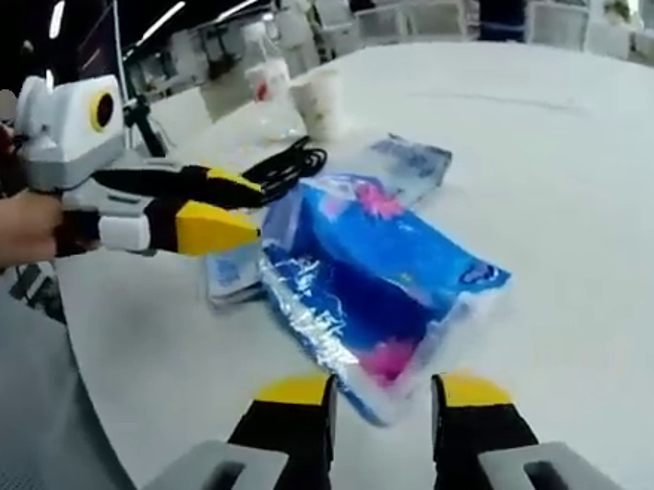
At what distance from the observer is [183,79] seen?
428.1 centimetres

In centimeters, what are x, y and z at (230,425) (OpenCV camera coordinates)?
(-5.8, 10.1, 15.1)

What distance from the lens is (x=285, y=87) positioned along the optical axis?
39.6cm

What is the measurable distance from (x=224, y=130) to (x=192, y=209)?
48.4 cm

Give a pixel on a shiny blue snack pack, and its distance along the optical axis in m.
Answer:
(379, 268), 0.159 m

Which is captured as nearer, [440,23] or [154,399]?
[154,399]

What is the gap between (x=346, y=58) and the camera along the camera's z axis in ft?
2.887

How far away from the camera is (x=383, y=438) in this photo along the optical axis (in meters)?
0.126

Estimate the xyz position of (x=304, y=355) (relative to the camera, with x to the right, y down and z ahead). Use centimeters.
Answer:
(-1.4, 6.3, 17.3)

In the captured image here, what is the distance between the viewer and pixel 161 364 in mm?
197

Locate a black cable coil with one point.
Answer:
(289,160)

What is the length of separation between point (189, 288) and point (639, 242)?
35.5cm

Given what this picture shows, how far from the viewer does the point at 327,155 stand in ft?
1.065

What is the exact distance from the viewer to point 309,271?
0.195 metres

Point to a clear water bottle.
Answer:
(267, 79)

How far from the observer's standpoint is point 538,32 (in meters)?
1.233

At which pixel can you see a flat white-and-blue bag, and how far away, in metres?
(404, 163), 0.262 metres

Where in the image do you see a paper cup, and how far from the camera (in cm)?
(319, 105), 34.9 cm

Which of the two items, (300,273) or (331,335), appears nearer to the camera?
(331,335)

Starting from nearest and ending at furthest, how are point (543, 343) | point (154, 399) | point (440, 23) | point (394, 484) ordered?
point (394, 484) < point (543, 343) < point (154, 399) < point (440, 23)

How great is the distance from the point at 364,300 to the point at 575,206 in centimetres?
18.0

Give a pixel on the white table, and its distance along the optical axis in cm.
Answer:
(624,172), 19.0 cm

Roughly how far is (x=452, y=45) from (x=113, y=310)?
3.313ft
